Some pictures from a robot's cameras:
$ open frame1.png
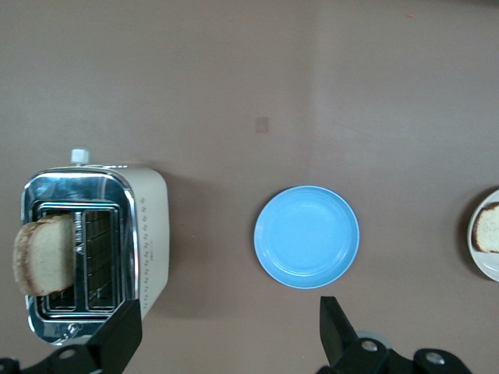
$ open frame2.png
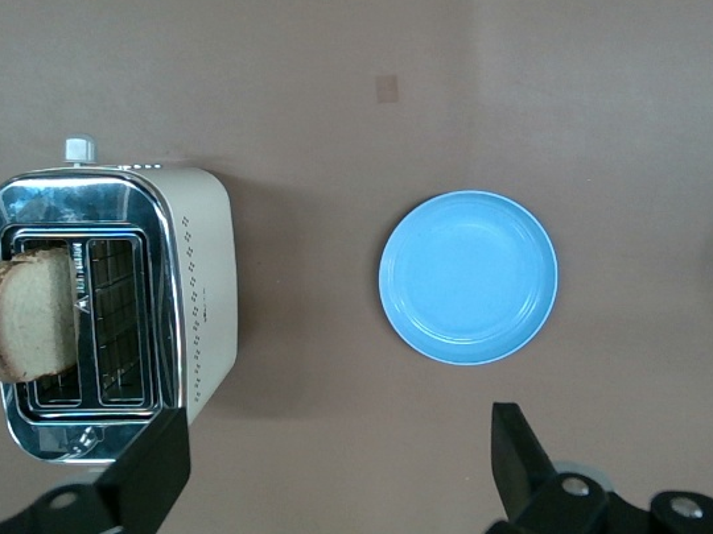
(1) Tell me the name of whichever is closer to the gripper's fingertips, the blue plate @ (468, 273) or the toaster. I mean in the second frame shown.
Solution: the toaster
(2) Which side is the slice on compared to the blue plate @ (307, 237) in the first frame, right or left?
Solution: left
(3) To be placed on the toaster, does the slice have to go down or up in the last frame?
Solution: up
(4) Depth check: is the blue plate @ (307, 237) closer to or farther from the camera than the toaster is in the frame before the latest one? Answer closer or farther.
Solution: farther
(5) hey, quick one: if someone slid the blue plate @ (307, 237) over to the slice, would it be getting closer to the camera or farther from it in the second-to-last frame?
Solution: closer
